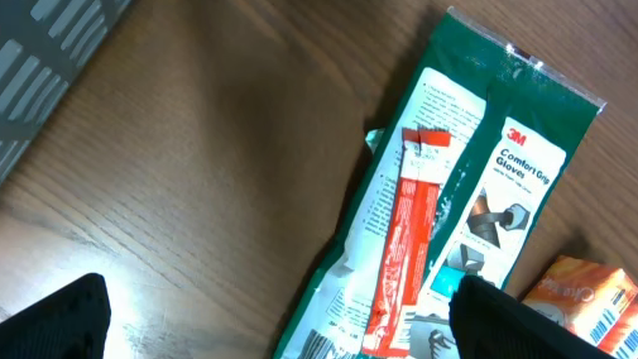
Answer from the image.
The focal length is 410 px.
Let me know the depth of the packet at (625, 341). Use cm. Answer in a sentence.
The distance between the lens and the packet at (625, 341) is 28.4 cm.
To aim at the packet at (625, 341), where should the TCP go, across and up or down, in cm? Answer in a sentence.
Centering the claw on the packet at (625, 341) means moving it 24.4 cm right and 17.2 cm down.
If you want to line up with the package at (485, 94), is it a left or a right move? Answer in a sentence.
Compared with the jaws, the package at (485, 94) is off to the right.
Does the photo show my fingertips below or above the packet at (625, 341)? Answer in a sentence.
The fingertips appear above the packet at (625, 341) in the photo.
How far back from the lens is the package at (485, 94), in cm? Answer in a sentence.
The camera is separated from the package at (485, 94) by 27.5 cm.
